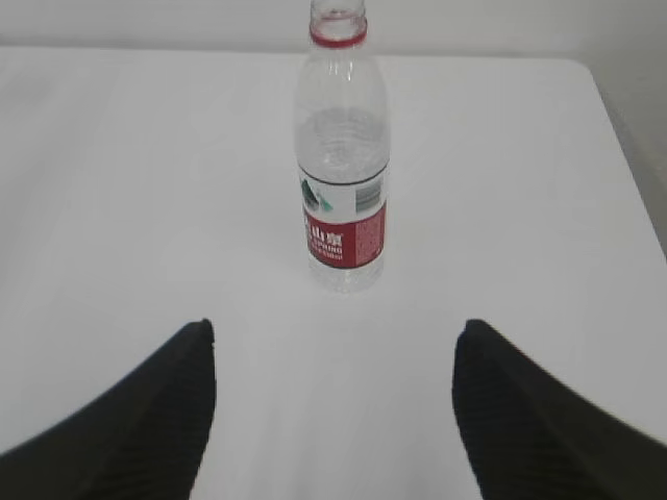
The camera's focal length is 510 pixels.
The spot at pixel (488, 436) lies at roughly 9.8 centimeters from the camera.
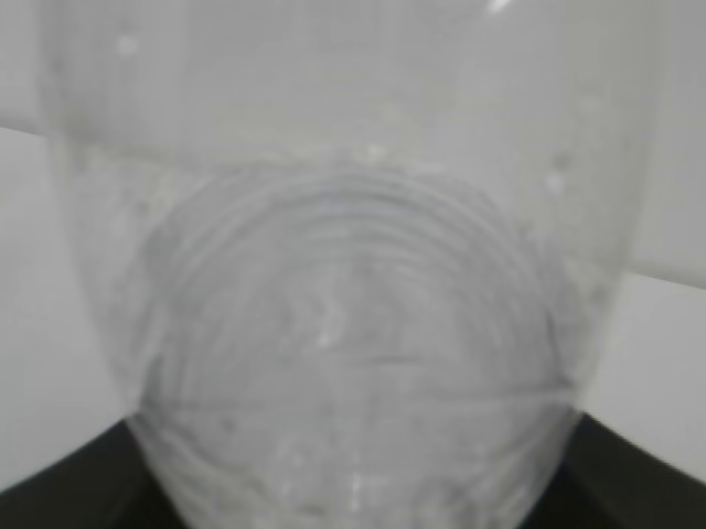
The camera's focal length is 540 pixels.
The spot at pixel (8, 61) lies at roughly 46.4 centimeters from the camera.
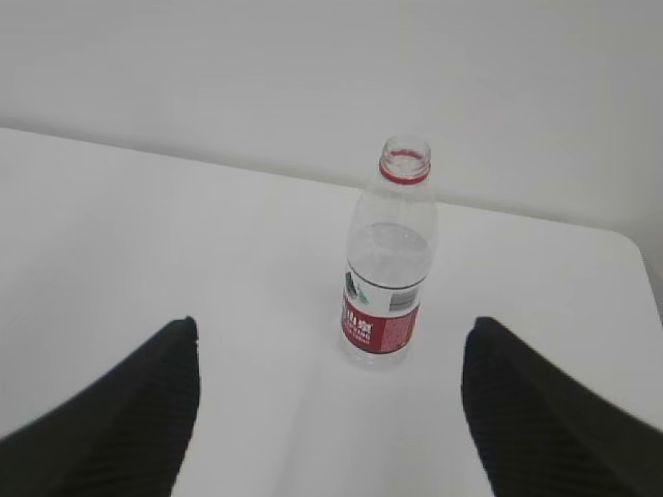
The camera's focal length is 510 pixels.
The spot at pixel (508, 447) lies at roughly 9.4 centimeters from the camera.
